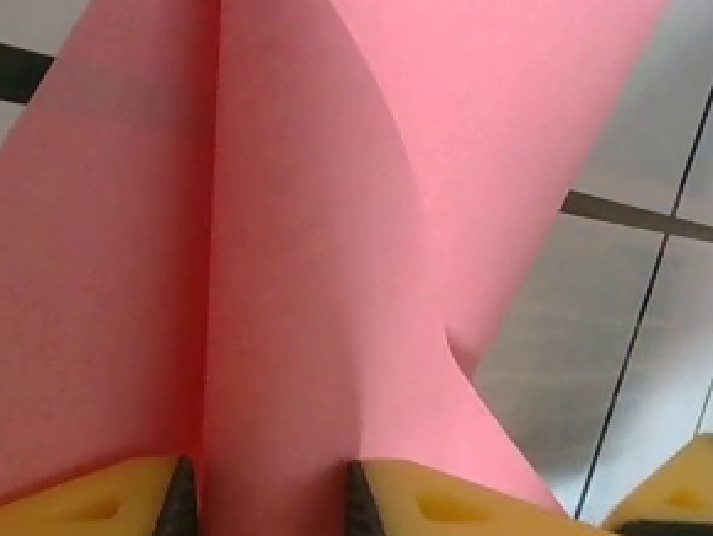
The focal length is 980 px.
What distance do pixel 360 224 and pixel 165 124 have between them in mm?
25

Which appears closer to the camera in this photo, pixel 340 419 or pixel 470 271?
pixel 340 419

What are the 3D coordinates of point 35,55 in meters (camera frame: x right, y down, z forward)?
(-0.024, -0.016, 0.069)

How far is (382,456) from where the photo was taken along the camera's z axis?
108 mm

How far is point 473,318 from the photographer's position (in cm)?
14.9

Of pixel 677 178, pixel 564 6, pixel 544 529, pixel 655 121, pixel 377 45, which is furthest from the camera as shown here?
pixel 677 178

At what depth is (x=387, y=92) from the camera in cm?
10.9

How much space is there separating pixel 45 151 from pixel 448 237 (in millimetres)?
71

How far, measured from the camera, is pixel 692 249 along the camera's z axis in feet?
0.80

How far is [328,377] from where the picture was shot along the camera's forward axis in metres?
0.10

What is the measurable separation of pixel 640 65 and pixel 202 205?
0.371 ft

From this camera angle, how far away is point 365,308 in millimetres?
101

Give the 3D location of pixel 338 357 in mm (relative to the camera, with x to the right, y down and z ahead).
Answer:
(-2, 8, 96)

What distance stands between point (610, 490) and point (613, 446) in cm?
1.8

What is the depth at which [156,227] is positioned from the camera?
0.275ft

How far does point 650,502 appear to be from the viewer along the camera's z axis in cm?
14.2

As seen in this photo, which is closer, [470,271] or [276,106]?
[276,106]

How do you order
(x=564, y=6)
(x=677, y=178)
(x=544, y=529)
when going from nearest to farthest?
1. (x=544, y=529)
2. (x=564, y=6)
3. (x=677, y=178)

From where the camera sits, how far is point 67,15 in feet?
0.23

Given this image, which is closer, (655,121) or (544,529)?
(544,529)

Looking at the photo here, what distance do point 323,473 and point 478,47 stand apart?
0.06 m

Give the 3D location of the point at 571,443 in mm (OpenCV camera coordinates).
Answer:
(44, 36, 212)

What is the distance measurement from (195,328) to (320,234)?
15 millimetres
